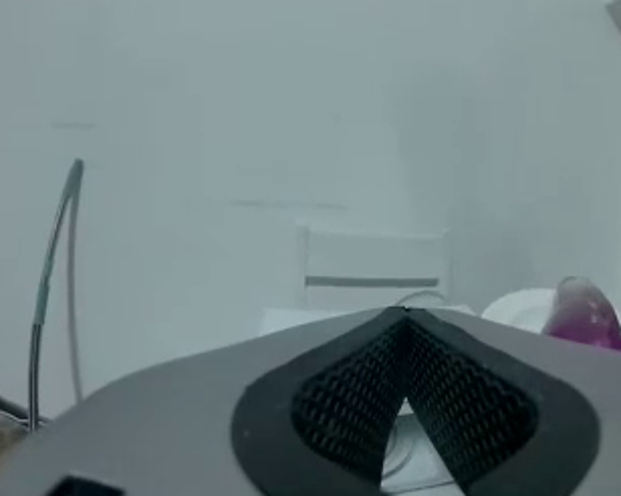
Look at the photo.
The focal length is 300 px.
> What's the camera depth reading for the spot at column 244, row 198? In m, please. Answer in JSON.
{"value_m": 0.690}
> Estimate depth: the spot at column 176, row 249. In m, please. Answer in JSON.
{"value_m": 0.733}
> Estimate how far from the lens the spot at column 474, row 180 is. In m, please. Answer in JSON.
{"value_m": 0.653}
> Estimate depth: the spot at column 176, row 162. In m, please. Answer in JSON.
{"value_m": 0.675}
